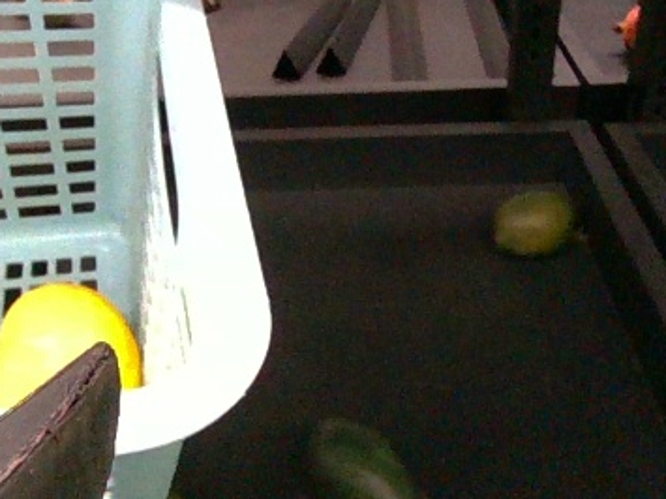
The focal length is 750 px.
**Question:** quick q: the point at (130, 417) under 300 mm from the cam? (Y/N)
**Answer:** Y

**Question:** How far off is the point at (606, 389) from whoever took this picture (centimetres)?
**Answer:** I'd estimate 62.3 cm.

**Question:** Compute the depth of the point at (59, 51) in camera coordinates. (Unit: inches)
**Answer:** Looks like 23.0 in.

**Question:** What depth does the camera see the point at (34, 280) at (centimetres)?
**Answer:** Around 44.6 cm.

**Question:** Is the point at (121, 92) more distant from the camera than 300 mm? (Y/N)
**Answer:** Y

